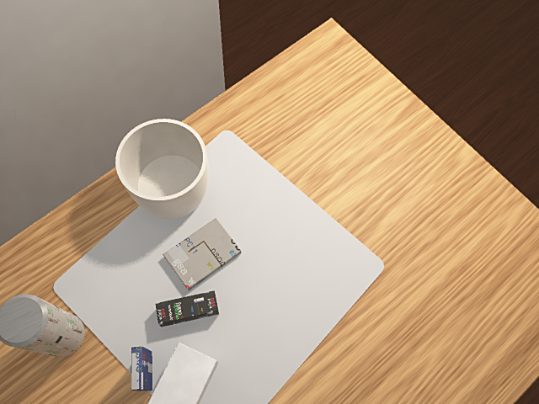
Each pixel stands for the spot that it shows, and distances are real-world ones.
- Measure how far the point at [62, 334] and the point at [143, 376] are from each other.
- 0.10 m
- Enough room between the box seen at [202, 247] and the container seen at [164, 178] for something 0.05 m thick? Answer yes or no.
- no
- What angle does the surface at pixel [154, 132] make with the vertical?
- 1 deg
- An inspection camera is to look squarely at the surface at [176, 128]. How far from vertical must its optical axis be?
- 89 deg
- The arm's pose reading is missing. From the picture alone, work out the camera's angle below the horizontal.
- 69 deg
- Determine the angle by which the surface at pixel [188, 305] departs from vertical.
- 90 deg
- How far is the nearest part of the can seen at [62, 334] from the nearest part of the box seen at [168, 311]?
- 0.09 m
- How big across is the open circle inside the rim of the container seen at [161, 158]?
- 0.10 m
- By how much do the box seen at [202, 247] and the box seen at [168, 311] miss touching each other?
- 0.01 m
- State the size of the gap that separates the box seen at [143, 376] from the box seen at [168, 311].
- 0.03 m
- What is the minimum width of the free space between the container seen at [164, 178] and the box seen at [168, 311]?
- 0.11 m
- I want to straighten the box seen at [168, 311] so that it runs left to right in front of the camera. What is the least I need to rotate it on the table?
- 13 deg
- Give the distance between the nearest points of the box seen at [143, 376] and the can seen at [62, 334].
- 0.07 m
